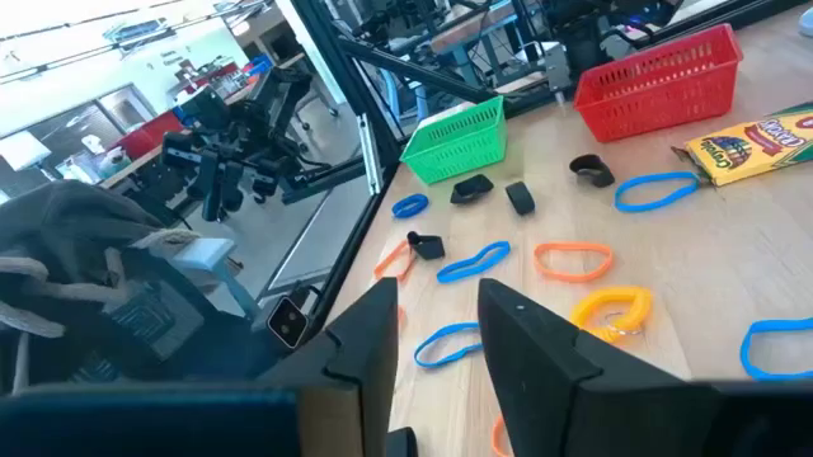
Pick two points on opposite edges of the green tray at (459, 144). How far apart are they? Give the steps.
Real size ≈ 14.5 cm
Edges: (407, 164), (504, 126)
Apparent size = √((504 − 407)² + (164 − 126)²) = 104 px
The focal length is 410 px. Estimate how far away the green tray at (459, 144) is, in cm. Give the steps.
Depth = focal length × real size ÷ apparent size = 410 × 14.5 ÷ 104 = 57.2 cm
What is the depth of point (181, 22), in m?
3.85
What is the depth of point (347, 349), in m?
0.07
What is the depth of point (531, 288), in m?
0.35
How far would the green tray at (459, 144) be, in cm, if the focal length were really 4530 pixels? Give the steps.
Depth = focal length × real size ÷ apparent size = 4530 × 14.5 ÷ 104 = 631.6 cm
